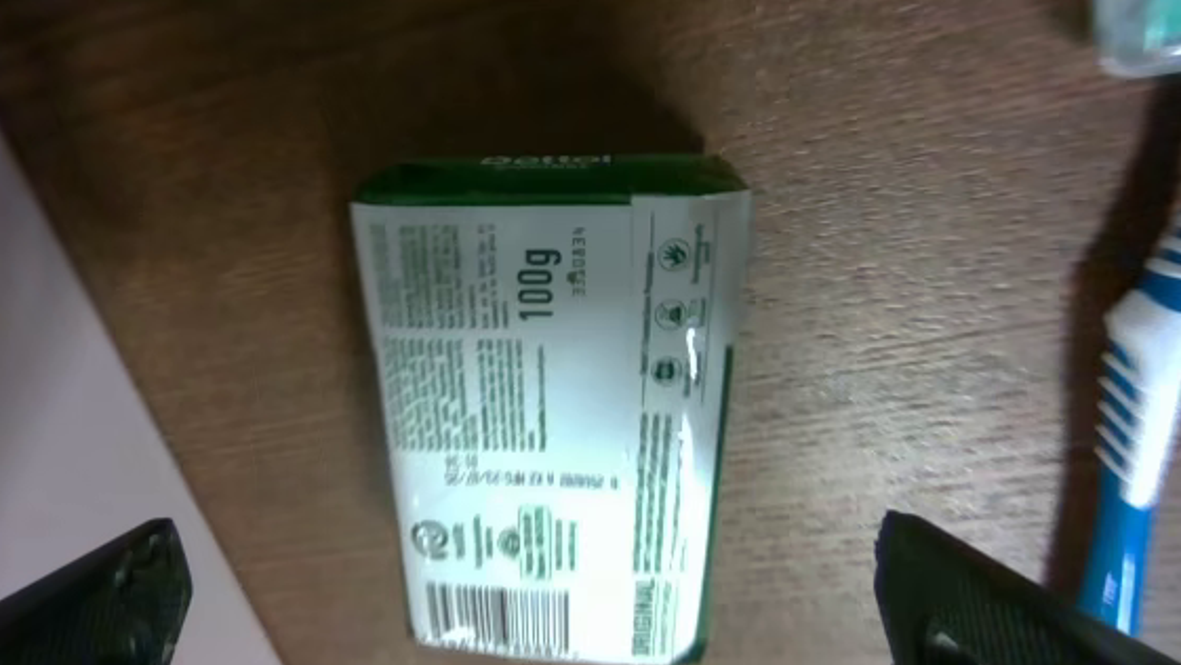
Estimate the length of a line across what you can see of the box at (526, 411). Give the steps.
Real span ~ 5.3 cm
Edge pixels: (384, 411), (725, 411)
Apparent span = 725 - 384 = 341 px
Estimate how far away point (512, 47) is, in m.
0.111
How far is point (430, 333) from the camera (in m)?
0.102
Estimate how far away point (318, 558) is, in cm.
15.9
